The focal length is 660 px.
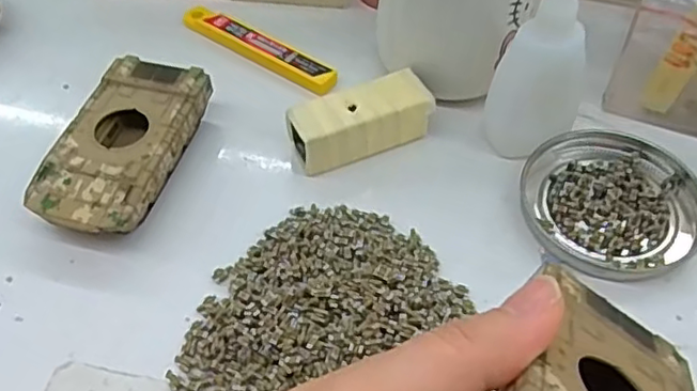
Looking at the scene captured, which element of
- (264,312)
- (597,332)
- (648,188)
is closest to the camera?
(597,332)

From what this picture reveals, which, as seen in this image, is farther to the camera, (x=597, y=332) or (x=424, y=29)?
(x=424, y=29)

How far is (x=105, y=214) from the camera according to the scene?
27.9 cm

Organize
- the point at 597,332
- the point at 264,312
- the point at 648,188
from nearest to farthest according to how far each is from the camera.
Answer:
1. the point at 597,332
2. the point at 264,312
3. the point at 648,188

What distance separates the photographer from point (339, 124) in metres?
0.305

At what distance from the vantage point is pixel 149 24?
15.91 inches

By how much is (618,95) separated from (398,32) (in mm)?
117

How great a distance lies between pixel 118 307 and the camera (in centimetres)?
27.6

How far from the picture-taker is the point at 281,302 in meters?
0.265

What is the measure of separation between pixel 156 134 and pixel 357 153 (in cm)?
9.3

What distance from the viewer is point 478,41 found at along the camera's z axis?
1.037 ft

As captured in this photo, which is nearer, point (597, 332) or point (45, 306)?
point (597, 332)

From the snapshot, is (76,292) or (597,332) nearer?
(597,332)

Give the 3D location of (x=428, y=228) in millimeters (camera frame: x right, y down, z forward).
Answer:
(37, 15, 309)

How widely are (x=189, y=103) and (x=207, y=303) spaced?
3.97 inches

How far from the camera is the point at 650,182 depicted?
308 mm

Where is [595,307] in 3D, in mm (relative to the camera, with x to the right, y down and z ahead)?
(71, 32, 191)

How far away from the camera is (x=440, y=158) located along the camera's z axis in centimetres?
32.6

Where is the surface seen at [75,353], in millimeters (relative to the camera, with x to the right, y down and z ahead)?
(-108, 62, 262)

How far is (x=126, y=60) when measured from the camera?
1.088 ft

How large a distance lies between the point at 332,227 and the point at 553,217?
0.098 meters

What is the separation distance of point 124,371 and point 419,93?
0.176 meters

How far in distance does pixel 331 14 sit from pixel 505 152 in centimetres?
14.8
